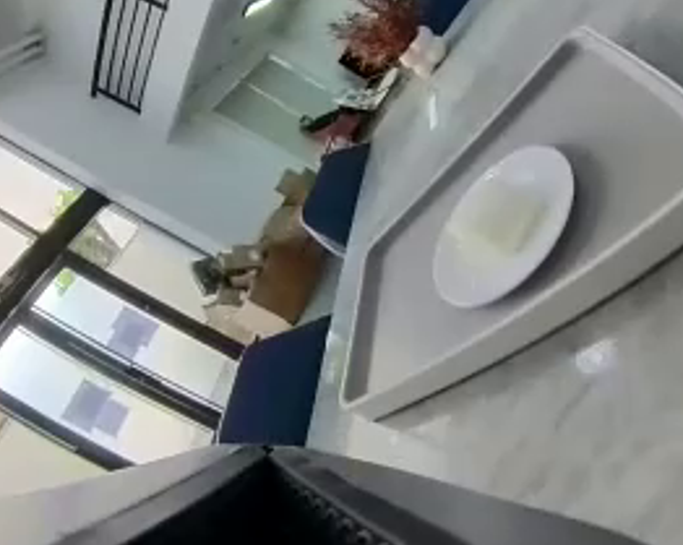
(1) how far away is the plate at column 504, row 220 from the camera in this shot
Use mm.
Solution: 358mm
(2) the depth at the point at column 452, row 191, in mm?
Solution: 475mm
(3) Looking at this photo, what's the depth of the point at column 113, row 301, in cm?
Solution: 358.9cm
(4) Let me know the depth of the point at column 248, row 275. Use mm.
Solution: 3797mm
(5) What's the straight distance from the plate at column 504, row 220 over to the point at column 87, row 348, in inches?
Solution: 154.0in
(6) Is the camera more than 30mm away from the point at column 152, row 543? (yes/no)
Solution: yes
